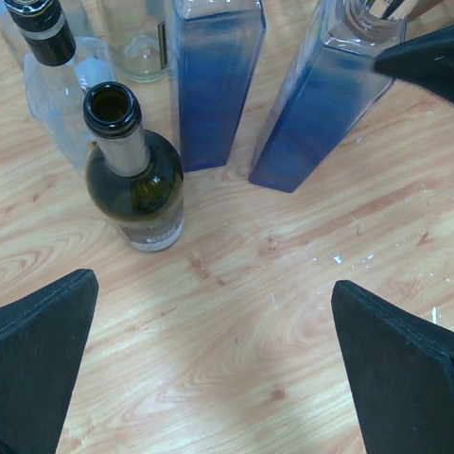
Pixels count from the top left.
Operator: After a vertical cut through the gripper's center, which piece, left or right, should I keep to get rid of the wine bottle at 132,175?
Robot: right
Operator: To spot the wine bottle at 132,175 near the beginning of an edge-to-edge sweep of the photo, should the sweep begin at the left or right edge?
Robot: left
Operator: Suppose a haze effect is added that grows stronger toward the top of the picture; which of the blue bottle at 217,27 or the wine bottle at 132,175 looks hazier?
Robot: the blue bottle
